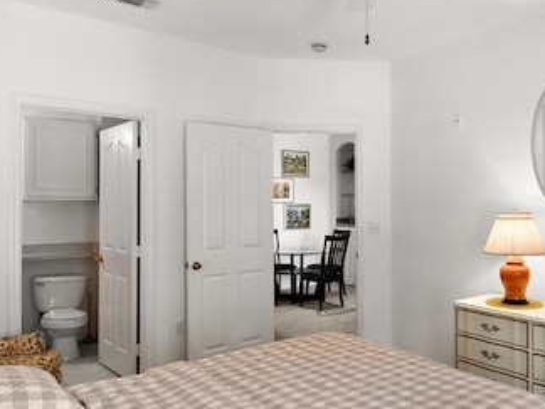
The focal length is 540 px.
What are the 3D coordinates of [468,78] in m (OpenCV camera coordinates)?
(1.44, -0.93, 3.81)

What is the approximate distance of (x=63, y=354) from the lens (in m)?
4.82

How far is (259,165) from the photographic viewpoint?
4.49 m

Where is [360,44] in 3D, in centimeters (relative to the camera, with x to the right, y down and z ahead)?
(68, -122, 410)

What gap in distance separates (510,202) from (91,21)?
9.98 ft

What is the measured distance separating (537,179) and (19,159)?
322 cm

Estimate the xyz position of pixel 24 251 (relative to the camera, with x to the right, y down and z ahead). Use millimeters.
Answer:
(-2120, 411, 5217)

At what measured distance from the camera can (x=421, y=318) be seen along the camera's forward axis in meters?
4.24

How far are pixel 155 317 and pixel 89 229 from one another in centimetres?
176

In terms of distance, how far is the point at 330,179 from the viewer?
321 inches

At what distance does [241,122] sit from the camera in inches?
177

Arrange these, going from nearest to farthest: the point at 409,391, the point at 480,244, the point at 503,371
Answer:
the point at 409,391 → the point at 503,371 → the point at 480,244

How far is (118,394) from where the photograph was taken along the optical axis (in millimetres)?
2081

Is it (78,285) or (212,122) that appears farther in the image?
(78,285)

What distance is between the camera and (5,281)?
358 cm

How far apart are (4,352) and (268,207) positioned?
6.74ft

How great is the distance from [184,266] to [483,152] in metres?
2.37

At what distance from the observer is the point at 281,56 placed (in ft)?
14.7

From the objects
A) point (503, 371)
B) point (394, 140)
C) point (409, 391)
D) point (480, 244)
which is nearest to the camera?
point (409, 391)

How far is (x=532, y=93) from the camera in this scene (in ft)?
11.0

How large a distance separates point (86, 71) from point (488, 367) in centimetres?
317

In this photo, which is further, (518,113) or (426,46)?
(426,46)

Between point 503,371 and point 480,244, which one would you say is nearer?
point 503,371
